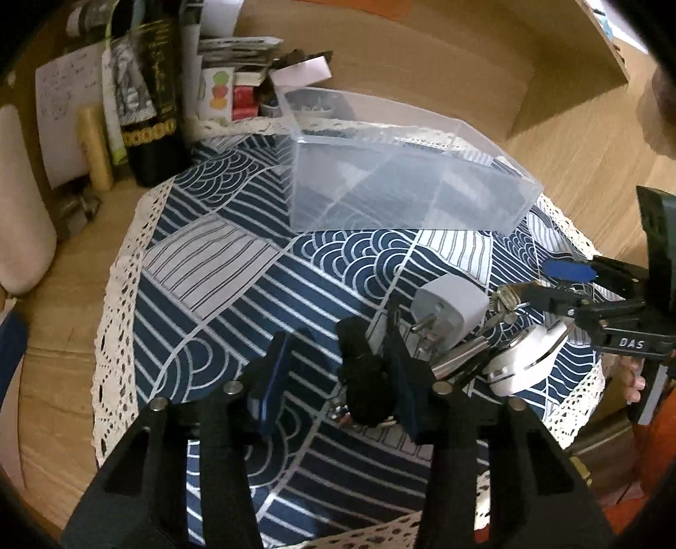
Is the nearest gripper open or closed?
It looks open.
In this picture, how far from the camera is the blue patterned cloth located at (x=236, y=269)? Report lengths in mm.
about 152 mm
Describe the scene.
A wooden surface is covered by a navy and white patterned cloth with a lace edge. A clear plastic bin stands on it near a small pile of objects, including a white plug-like item, with black gripper parts in the foreground. Another black device marked DAS is at the right, and a dark bottle and assorted papers are at the back left.
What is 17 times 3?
51
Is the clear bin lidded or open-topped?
The clear bin is open at the top.
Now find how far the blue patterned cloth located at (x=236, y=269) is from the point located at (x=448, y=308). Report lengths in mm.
about 125 mm
